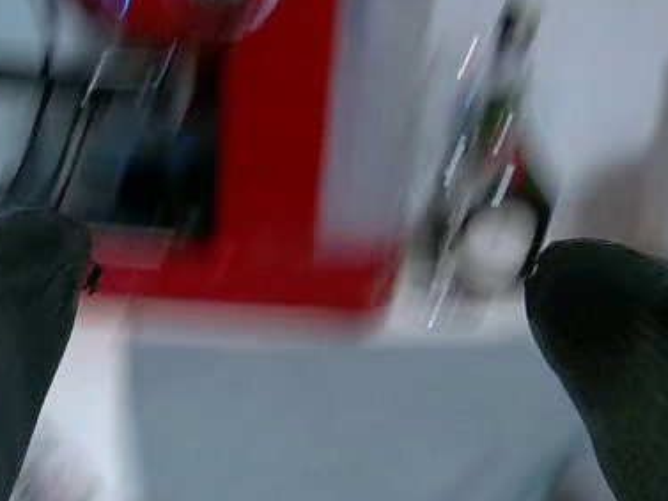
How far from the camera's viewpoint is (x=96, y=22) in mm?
461

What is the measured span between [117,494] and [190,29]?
29.1 cm

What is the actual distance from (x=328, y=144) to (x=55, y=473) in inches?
10.40

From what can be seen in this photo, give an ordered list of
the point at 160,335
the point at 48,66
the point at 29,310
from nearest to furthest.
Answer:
the point at 29,310, the point at 160,335, the point at 48,66

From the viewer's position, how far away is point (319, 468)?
295 mm

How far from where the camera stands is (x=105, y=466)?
0.905ft

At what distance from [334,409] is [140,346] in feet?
0.41

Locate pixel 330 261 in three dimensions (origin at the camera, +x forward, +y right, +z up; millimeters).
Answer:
(475, -4, -7)

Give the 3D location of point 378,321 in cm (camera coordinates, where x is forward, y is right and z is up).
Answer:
(49.0, 2.8, -4.7)

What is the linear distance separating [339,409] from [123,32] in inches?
11.22

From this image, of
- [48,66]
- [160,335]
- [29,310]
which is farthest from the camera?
[48,66]

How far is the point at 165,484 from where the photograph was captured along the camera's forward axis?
26.9cm

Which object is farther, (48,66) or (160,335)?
(48,66)

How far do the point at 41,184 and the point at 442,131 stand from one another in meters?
0.29

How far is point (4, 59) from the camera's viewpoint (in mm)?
614

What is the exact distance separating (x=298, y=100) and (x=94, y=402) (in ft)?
0.73

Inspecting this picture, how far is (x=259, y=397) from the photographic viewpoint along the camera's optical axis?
354 millimetres

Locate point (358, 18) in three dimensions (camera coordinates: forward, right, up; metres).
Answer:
(0.439, 0.015, 0.145)

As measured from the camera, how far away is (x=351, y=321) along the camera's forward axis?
48.5 cm

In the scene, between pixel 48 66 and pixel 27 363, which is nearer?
pixel 27 363

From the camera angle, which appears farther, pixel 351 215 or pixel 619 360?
pixel 351 215

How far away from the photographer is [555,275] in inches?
3.97

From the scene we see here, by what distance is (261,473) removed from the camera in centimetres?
28.5
